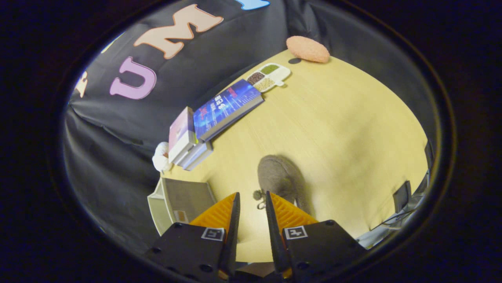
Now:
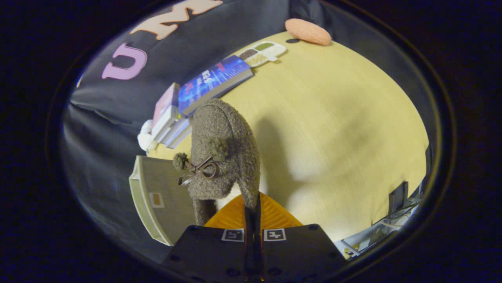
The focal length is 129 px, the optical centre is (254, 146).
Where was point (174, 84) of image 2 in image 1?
[187, 108]
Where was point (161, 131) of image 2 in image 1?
[179, 154]
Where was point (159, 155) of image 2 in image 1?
[175, 176]
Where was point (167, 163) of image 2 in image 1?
[189, 185]
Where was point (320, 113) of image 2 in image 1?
[326, 133]
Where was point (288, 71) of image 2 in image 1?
[294, 95]
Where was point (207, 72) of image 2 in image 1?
[219, 97]
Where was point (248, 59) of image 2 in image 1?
[256, 83]
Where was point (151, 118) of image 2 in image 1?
[165, 140]
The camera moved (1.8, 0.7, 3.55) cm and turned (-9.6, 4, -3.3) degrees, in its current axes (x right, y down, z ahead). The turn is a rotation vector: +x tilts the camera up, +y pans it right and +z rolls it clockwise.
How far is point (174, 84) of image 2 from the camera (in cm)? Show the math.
Same point in image 1: (187, 108)
Lens distortion: too large to triangulate
Depth ~ 40.7 cm
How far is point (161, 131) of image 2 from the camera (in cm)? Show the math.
Same point in image 1: (179, 154)
Lens distortion: too large to triangulate
Depth ~ 34.9 cm
